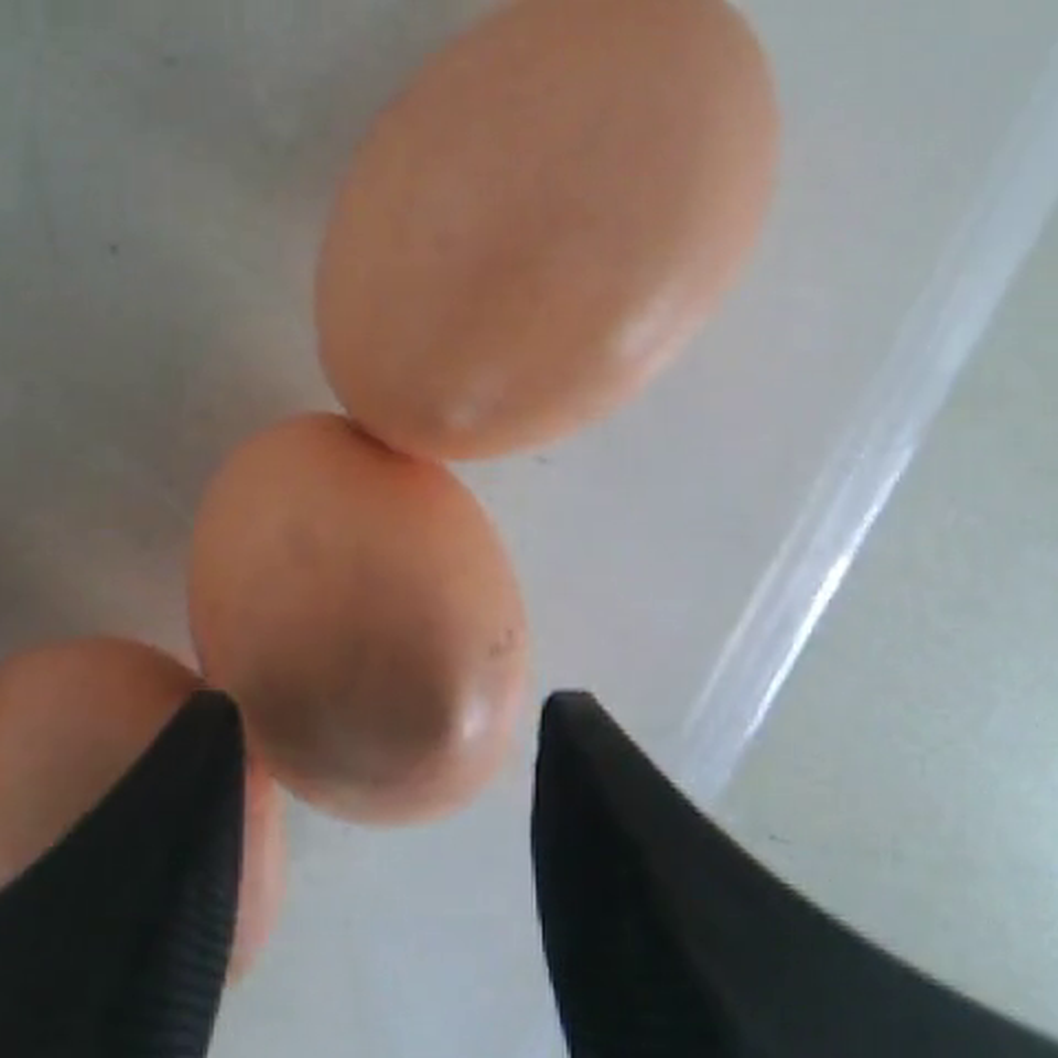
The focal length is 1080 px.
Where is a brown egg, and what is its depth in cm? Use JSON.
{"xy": [554, 203], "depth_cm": 10.7}
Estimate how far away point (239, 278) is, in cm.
14.8
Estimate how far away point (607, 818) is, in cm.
9.2
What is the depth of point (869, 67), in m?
0.150
